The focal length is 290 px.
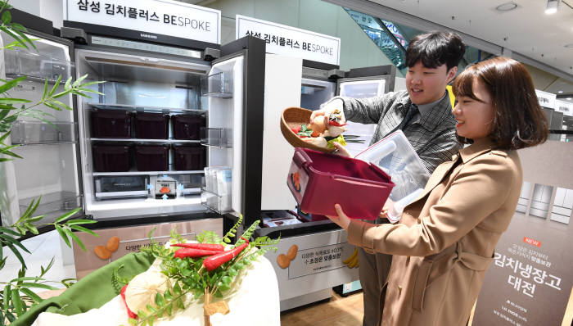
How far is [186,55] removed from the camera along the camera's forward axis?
6.98 feet

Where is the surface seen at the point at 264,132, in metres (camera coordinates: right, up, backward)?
(-0.16, 0.23, -2.18)

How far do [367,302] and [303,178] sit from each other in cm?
102

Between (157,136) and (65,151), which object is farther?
(157,136)

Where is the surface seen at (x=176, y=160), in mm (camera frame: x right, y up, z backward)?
(-1017, 19, -2670)

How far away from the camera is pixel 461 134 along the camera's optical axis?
1052mm

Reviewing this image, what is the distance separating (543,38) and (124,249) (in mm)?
9620

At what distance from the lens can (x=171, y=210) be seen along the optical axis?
245 cm

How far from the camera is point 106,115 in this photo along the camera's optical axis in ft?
7.72

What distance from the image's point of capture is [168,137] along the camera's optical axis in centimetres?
264

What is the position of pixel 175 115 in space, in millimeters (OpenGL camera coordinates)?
(-1005, 426, -2619)

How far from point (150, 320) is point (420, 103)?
1.34m

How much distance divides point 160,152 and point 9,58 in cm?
120

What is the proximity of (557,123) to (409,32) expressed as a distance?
3.87 m

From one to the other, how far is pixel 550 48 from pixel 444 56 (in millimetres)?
9528

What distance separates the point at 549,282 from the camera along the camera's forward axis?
1945mm

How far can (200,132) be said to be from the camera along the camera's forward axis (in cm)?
266

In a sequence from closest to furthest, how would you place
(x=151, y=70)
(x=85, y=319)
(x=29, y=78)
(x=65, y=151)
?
1. (x=85, y=319)
2. (x=29, y=78)
3. (x=65, y=151)
4. (x=151, y=70)

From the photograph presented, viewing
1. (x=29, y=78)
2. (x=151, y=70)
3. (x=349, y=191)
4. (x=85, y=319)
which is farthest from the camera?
(x=151, y=70)

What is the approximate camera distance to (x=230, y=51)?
6.44ft

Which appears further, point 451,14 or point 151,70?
point 451,14

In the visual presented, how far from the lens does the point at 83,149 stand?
2.01 meters

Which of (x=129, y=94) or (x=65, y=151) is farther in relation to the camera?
(x=129, y=94)
